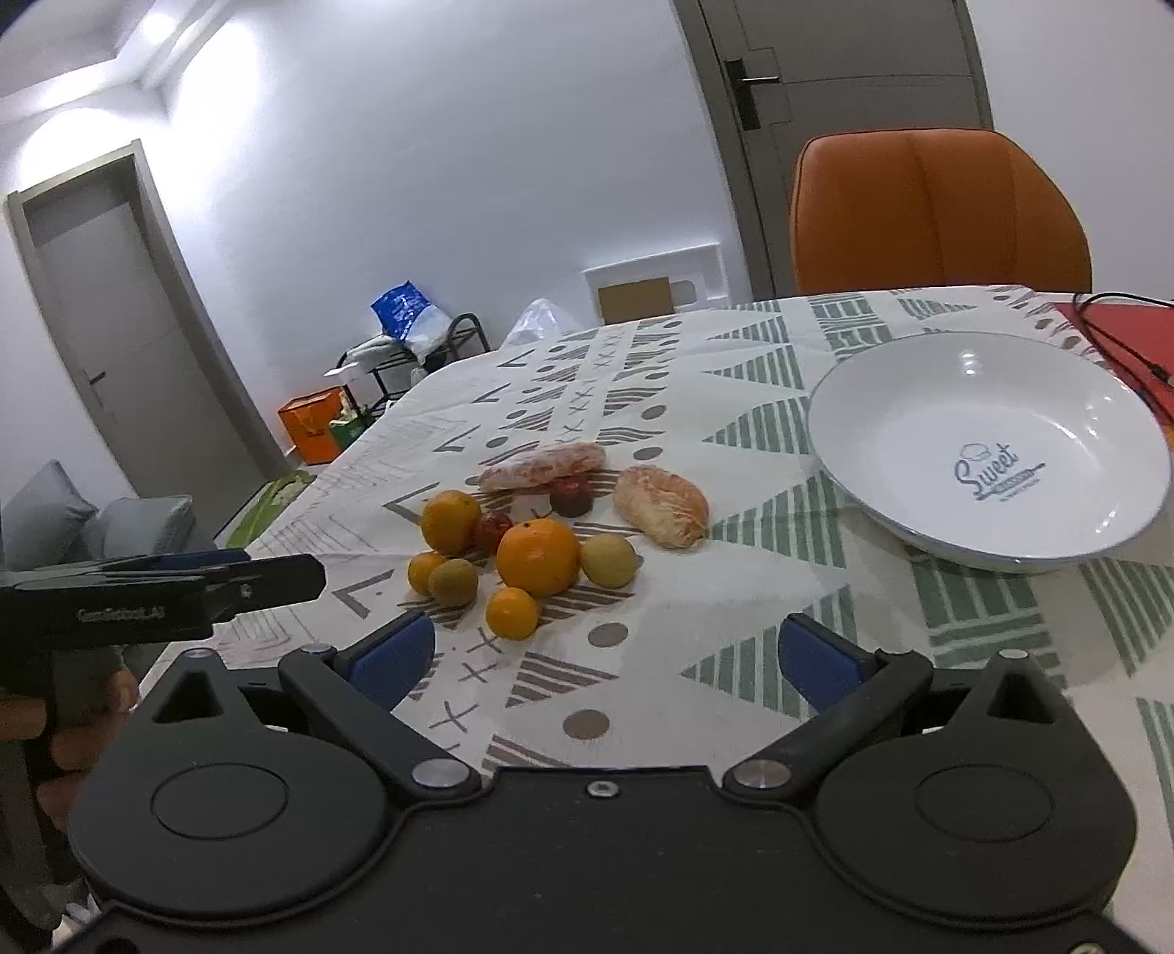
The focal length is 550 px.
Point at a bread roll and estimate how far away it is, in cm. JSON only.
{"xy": [662, 505], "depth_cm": 28.5}
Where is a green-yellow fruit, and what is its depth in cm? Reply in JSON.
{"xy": [607, 560], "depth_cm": 25.6}
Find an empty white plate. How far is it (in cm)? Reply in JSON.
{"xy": [987, 448], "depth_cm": 24.8}
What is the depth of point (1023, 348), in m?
0.257
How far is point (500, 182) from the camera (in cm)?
162.6
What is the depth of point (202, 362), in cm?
216.3
